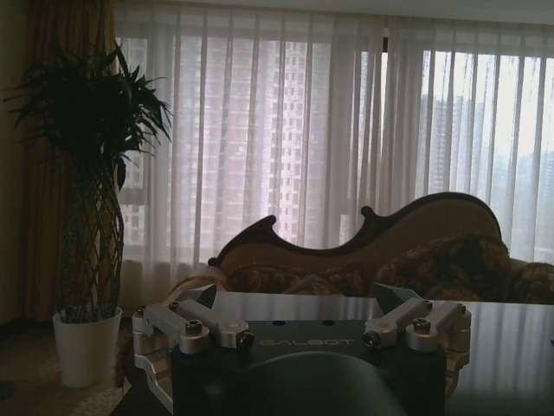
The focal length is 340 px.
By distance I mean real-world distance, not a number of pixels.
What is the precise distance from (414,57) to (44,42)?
2.57 metres

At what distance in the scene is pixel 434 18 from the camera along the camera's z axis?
2515mm

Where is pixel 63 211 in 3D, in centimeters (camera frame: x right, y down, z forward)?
(-144.8, -1.3, 229.5)

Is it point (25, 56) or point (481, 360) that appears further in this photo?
point (25, 56)

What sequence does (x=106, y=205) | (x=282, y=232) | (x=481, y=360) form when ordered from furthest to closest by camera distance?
(x=282, y=232) → (x=106, y=205) → (x=481, y=360)

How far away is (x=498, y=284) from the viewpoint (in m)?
1.64

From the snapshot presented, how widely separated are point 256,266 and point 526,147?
7.540 ft

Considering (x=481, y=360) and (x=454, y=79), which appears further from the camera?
(x=454, y=79)

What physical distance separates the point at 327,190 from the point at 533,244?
1.65 metres

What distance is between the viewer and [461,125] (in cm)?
255.7

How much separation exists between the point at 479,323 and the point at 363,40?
241.5 centimetres

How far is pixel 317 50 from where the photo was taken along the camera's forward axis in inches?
97.35

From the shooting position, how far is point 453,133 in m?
2.56

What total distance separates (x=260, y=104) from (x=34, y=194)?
5.440ft

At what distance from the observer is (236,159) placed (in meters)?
2.49

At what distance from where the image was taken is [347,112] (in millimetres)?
2504

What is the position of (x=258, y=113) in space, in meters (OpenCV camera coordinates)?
(-0.141, -0.718, 2.477)

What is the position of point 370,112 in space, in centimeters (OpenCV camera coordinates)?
(68.1, -74.3, 251.3)

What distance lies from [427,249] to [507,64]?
181.2 cm

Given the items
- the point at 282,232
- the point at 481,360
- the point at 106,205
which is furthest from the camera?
the point at 282,232

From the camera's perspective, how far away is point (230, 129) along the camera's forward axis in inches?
97.44

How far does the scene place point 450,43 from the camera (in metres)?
2.53
